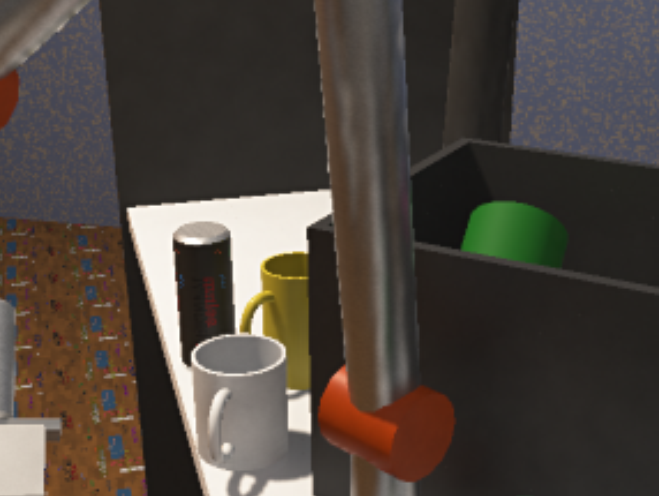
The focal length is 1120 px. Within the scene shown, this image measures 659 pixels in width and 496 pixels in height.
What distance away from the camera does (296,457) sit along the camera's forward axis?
35.53 inches

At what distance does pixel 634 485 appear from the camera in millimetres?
703

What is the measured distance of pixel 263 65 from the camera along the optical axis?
4.862 feet

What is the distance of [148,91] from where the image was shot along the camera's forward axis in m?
1.456

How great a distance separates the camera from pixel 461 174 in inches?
38.05

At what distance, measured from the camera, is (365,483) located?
68.9 cm

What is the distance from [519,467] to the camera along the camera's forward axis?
743mm

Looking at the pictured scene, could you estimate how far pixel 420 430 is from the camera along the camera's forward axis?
0.667 m

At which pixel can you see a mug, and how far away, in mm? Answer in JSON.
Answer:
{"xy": [240, 402], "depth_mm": 862}
